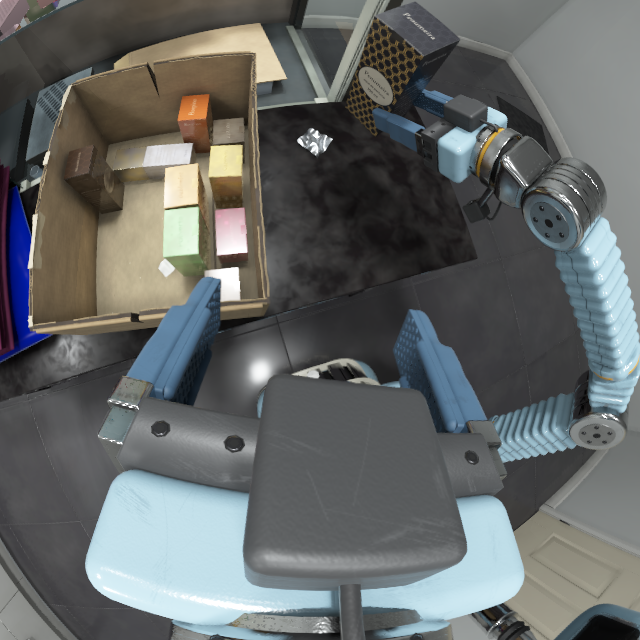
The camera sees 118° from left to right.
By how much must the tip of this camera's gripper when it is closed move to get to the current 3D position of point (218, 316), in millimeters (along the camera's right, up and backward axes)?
(-47, 0, 8)

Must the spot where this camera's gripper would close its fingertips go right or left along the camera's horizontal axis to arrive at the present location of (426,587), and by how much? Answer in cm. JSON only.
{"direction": "right", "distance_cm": 2.4}

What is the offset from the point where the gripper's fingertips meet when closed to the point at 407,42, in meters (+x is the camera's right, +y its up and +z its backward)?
(0.079, 0.239, -0.028)

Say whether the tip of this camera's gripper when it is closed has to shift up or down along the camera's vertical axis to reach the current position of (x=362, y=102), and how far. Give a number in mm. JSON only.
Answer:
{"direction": "up", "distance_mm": 271}

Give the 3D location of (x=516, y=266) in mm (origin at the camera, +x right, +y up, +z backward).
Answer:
(1090, 297, -1471)

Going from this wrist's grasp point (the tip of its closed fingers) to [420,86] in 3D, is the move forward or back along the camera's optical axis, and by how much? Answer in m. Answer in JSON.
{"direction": "forward", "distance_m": 0.111}

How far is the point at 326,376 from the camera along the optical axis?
1.013m

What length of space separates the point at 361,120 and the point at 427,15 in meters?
0.186

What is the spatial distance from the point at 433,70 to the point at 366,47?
74mm

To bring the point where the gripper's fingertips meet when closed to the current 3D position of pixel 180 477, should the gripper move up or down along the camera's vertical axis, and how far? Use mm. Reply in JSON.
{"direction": "down", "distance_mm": 35}

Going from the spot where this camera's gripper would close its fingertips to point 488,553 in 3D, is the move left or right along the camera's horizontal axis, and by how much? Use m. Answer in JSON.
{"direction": "right", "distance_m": 0.040}

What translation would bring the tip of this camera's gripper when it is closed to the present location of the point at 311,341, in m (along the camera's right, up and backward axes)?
(-0.029, -0.085, -1.046)

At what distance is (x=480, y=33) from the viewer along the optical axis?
1.412 metres

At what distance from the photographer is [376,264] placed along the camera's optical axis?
1.754 feet

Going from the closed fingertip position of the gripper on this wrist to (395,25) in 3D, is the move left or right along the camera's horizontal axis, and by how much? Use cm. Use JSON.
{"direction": "right", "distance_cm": 7.0}

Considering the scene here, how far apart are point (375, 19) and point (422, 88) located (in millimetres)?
120

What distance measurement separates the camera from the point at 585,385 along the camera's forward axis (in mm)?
326

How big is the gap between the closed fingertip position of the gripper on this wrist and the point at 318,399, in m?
0.108

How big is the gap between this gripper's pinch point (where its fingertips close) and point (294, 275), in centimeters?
35.3

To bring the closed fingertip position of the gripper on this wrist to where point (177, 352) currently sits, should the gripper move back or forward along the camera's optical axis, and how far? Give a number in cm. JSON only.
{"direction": "back", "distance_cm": 6.1}
